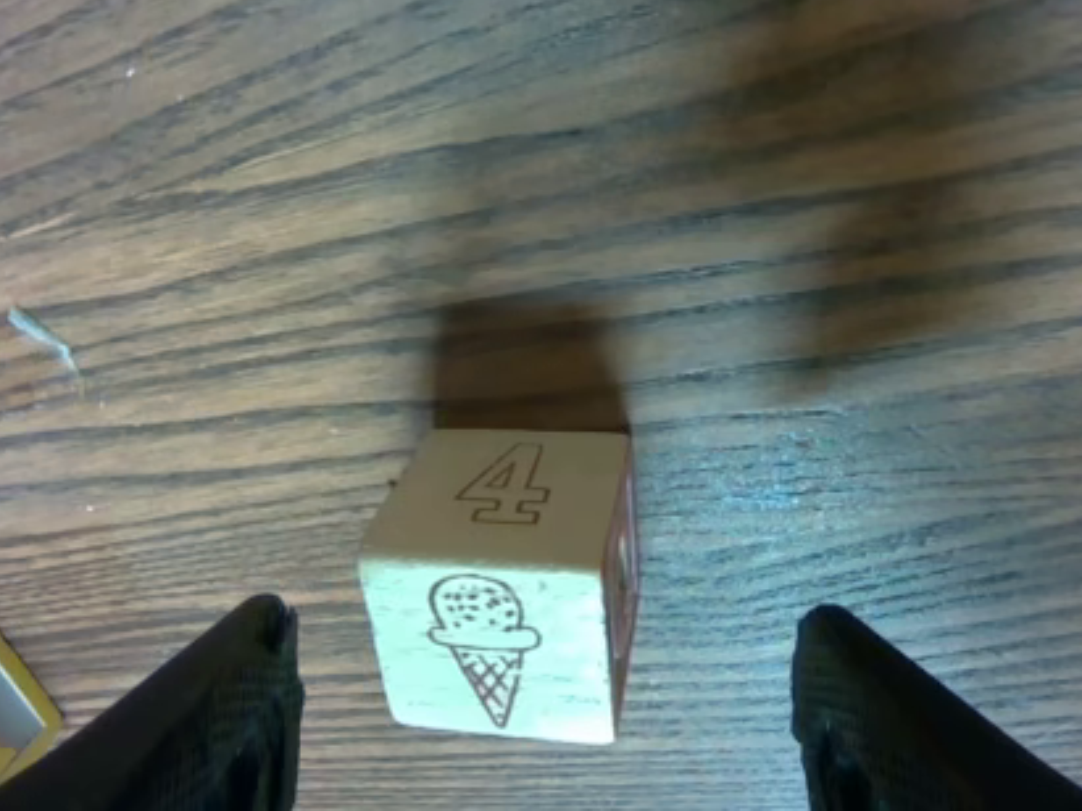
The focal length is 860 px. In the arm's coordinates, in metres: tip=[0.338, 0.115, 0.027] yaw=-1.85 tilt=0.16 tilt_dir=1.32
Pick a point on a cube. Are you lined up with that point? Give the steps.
Cube: at (498, 575)
Spot straight below the gripper: (569, 624)
Error right in the picture ≈ -0.008 m
Error up in the picture ≈ 0.006 m
Picture right, in the arm's axes = (cos(yaw), sin(yaw)) = (cos(-1.85), sin(-1.85)) = (-0.276, -0.961)
Picture up, in the arm's axes = (-sin(yaw), cos(yaw)) = (0.961, -0.276)
Move = error right × picture right + error up × picture up = -0.008 × (-0.276, -0.961) + 0.006 × (0.961, -0.276) = (0.008, 0.006) m
Target = tip + move = (0.338, 0.115) + (0.008, 0.006) = (0.346, 0.121) m
Distance to move = √(0.008² + 0.006²) = 0.010 m
Lined up (within 0.02 m)? 0.010 < 0.02, so yes
